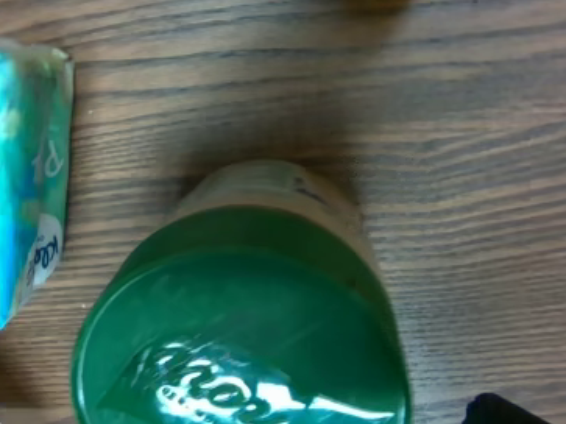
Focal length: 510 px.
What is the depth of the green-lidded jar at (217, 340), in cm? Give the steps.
Real span: about 5.9 cm
Edge pixels: (76, 348), (396, 331)
Apparent span = sqrt((396 - 76)^2 + (348 - 331)^2) = 320 px
Depth = focal length * real span / apparent span = 510 * 5.9 / 320 = 9.4 cm
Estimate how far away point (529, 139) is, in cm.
15.1
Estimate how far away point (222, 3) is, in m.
0.152
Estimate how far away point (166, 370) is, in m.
0.095
